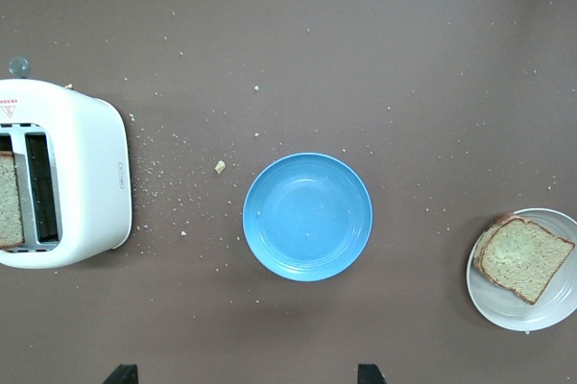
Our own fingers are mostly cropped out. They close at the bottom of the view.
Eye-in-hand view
**Question:** Distance of the blue plate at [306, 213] from the gripper fingertips?
A. 241 mm
B. 435 mm
**Answer:** B. 435 mm

**Question:** Need the vertical delta between the gripper's pointing axis and the toaster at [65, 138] in gripper coordinates.
A. down: 146 mm
B. up: 146 mm
**Answer:** B. up: 146 mm

**Question:** is the gripper right of the toaster
A. Yes
B. No
**Answer:** A. Yes

**Question:** The toaster — depth?
A. 1028 mm
B. 425 mm
C. 661 mm
**Answer:** B. 425 mm

